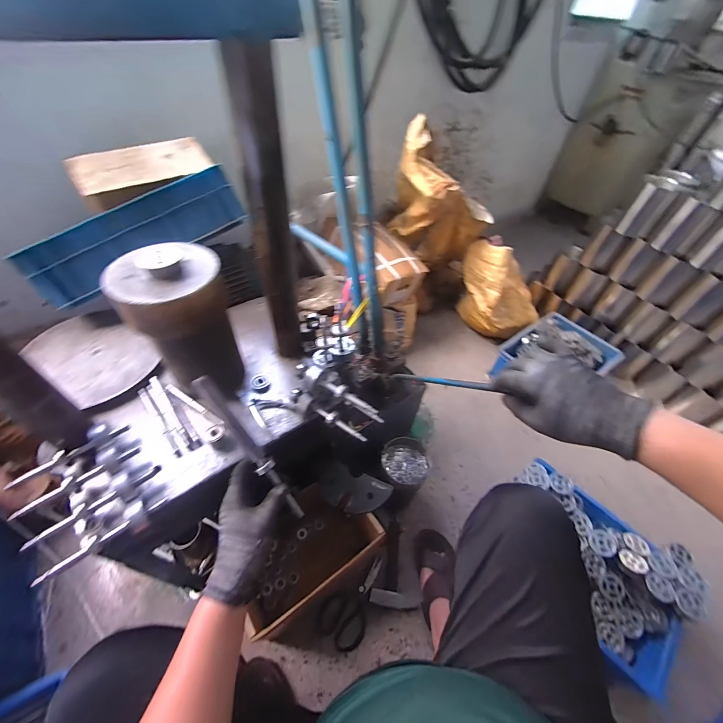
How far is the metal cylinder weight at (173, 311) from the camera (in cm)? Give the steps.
Edge pixels: (154, 244), (187, 389)
True size ≈ 24.6 cm
Size in the image = √((187 - 154)² + (389 - 244)²) = 149 px
Focal length ≈ 320 px
Distance from the camera = focal length × true size / size in the image = 320 × 24.6 / 149 = 52.8 cm
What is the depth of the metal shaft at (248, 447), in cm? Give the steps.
Edge pixels: (197, 379), (304, 515)
True size ≈ 25.1 cm
Size in the image = √((304 - 197)² + (515 - 379)²) = 173 px
Distance from the camera = focal length × true size / size in the image = 320 × 25.1 / 173 = 46.4 cm
